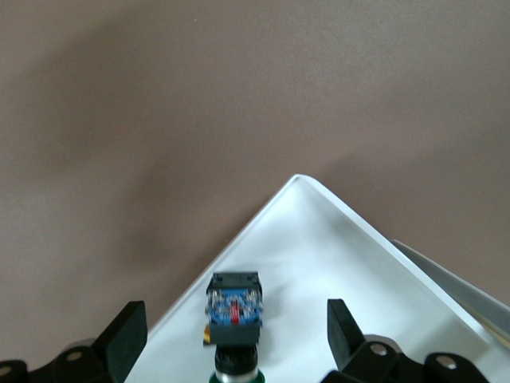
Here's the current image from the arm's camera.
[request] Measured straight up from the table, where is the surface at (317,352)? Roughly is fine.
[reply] ~8 cm
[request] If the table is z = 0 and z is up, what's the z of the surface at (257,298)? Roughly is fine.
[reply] ~10 cm
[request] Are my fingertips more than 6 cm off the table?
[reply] yep
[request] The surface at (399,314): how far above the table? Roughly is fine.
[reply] ~8 cm
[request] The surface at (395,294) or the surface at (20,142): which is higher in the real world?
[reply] the surface at (395,294)
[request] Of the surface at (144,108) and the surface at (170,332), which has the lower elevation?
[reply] the surface at (144,108)
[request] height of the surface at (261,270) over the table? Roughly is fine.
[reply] ~7 cm
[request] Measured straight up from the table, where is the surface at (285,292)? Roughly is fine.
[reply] ~8 cm
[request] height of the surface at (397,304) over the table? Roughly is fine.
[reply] ~8 cm
